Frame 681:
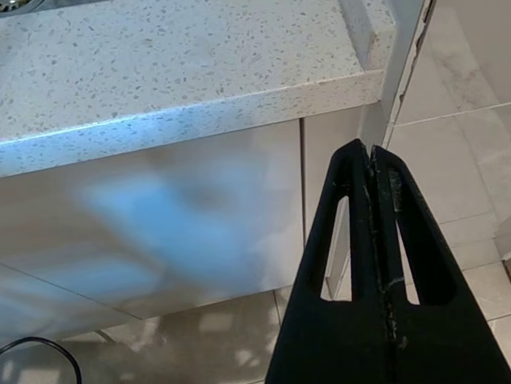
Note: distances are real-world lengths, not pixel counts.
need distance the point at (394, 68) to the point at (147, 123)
15.7 cm.
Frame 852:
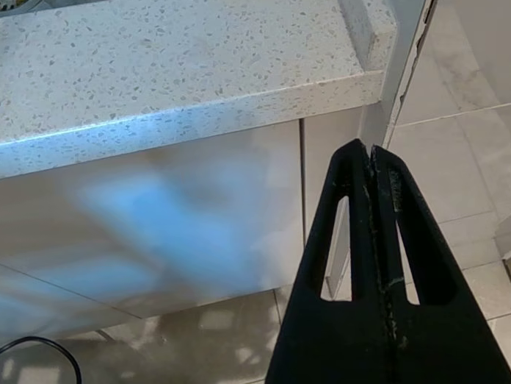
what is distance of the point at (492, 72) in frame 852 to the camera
28.5 cm.
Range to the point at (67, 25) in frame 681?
32.8 cm.
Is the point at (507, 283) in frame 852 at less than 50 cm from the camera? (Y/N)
N.
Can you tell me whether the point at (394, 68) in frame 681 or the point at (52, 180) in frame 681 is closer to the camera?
The point at (394, 68) in frame 681.
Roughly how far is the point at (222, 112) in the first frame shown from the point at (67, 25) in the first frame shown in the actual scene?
12.2 cm.
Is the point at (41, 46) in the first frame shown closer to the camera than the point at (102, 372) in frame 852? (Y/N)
Y.
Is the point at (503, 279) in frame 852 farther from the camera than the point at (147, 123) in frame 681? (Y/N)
Y.
